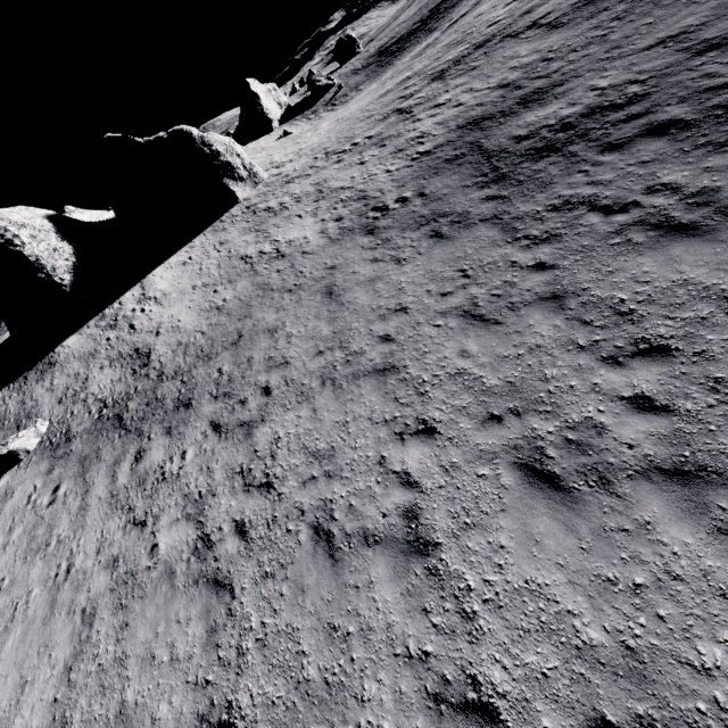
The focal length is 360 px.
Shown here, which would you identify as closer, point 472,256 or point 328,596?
point 328,596

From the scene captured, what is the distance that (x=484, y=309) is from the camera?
8672 millimetres

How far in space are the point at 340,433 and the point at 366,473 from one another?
1370 mm

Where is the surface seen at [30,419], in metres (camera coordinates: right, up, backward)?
(-15.79, -2.61, -17.22)

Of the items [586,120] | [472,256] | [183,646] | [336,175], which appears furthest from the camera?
[336,175]

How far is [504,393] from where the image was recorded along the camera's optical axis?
7027 mm

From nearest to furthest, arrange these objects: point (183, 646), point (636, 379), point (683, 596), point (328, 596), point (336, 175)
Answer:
point (683, 596) < point (636, 379) < point (328, 596) < point (183, 646) < point (336, 175)

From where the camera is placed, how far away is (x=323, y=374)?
10.3 m

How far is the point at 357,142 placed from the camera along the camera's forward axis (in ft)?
75.4

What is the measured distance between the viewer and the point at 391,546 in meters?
6.29

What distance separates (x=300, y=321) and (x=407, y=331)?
4.65 meters

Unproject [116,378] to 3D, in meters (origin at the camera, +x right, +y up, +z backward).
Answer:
(-11.42, -0.66, -16.80)

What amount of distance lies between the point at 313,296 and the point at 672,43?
13633 mm

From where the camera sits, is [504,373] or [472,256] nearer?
[504,373]

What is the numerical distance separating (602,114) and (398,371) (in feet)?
33.5

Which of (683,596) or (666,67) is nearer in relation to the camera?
(683,596)

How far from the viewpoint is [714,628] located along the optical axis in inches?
154

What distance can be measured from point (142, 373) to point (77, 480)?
489 centimetres

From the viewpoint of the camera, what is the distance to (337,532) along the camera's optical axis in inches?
275

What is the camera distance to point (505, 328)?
26.2 feet

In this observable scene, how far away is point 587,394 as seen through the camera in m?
6.18

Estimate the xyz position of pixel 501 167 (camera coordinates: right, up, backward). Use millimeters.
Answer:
(4607, 6595, -12234)

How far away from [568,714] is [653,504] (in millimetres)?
2693
